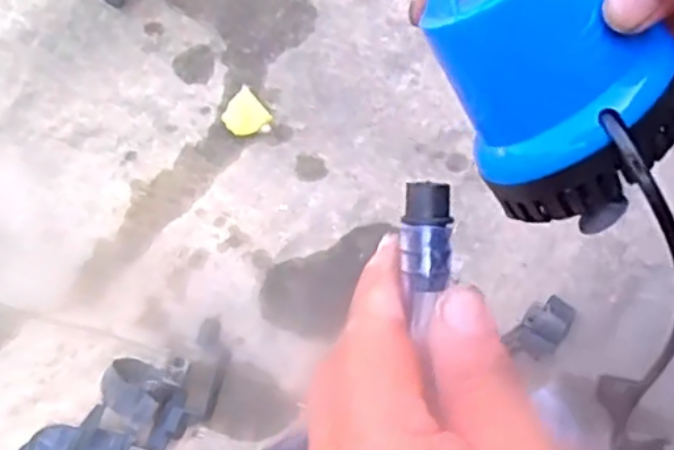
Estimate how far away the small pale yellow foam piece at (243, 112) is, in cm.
87.6
